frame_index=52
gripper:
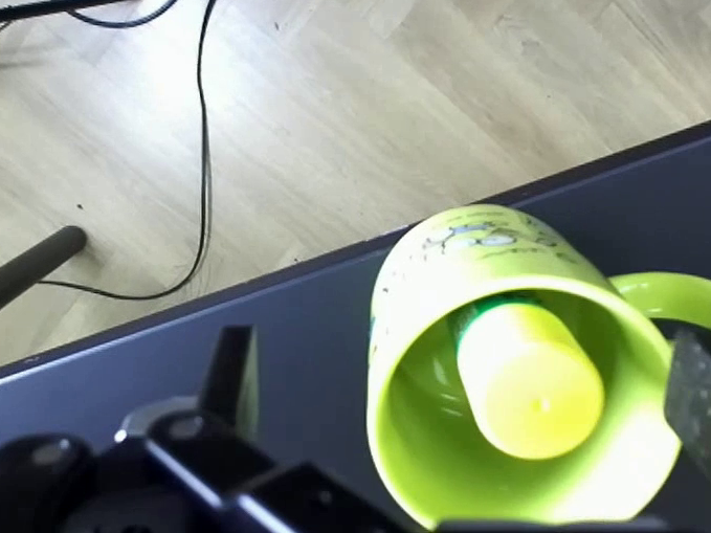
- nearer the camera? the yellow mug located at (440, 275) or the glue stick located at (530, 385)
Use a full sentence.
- Between the yellow mug located at (440, 275) and the glue stick located at (530, 385), the one more in the foreground is the glue stick.
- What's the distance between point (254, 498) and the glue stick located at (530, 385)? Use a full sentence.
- From point (254, 498) to the glue stick located at (530, 385) it is 105 mm.
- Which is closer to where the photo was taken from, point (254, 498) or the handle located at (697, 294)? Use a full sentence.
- In the depth comparison of point (254, 498) and the handle located at (697, 294), the closer one is point (254, 498).
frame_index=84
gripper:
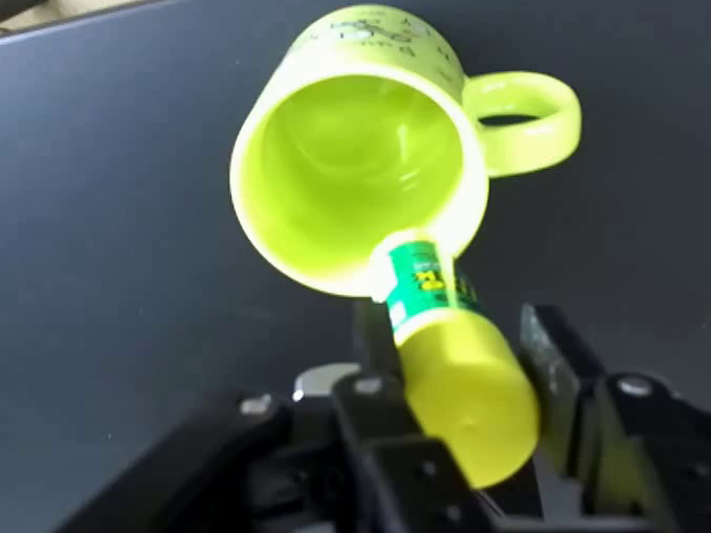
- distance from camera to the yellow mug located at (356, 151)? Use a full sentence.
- Seen from the camera, the yellow mug located at (356, 151) lies at a depth of 350 mm.
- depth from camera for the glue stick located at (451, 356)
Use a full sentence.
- The photo places the glue stick located at (451, 356) at a depth of 157 mm.
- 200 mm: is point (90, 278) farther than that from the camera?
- yes
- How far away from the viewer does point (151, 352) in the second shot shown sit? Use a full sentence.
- From the lens, point (151, 352) in the second shot shown is about 424 mm away.
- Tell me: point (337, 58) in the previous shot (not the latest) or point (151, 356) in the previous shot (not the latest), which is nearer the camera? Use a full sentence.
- Of point (337, 58) in the previous shot (not the latest) and point (151, 356) in the previous shot (not the latest), the shallower in depth is point (151, 356) in the previous shot (not the latest).
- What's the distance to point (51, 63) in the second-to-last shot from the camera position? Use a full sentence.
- Along the camera's viewing axis, point (51, 63) in the second-to-last shot is 1026 mm out.
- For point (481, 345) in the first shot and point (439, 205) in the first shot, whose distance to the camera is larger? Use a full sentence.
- Of the pair point (481, 345) in the first shot and point (439, 205) in the first shot, the one farther out is point (439, 205) in the first shot.
